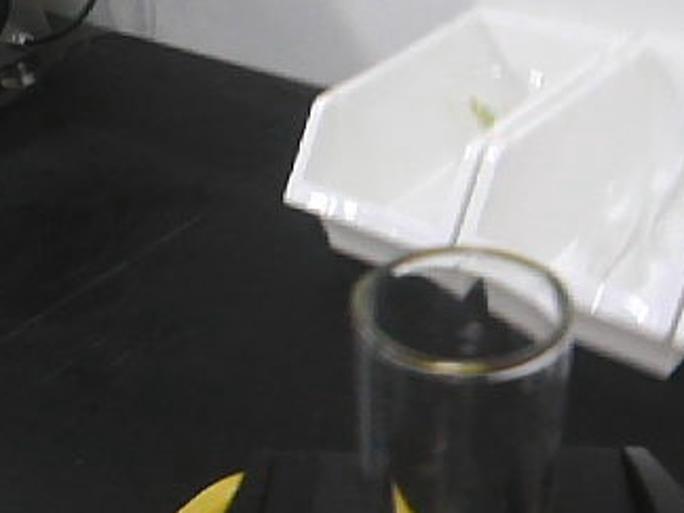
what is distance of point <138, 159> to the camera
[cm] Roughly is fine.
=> The estimated depth of point <138, 159> from the camera is 98 centimeters.
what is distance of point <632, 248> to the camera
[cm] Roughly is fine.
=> The estimated depth of point <632, 248> from the camera is 70 centimeters.
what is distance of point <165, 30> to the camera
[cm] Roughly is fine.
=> The estimated depth of point <165, 30> from the camera is 119 centimeters.
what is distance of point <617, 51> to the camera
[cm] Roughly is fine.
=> The estimated depth of point <617, 51> from the camera is 73 centimeters.
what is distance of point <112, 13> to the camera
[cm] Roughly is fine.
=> The estimated depth of point <112, 13> from the camera is 125 centimeters.
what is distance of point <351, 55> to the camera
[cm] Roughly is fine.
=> The estimated depth of point <351, 55> from the camera is 99 centimeters.
